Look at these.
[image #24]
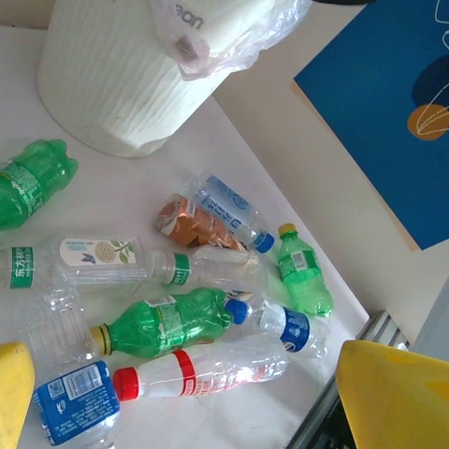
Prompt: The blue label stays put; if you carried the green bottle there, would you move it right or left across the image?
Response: right

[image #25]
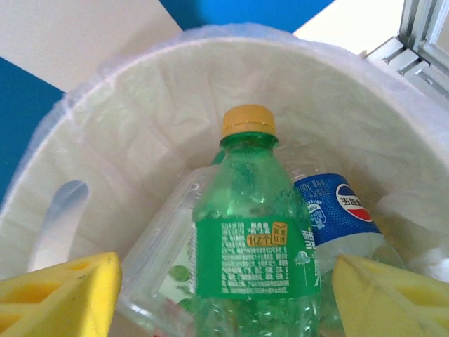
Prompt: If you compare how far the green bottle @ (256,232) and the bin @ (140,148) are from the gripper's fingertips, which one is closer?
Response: green bottle

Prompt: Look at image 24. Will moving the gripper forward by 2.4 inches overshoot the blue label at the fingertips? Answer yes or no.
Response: no

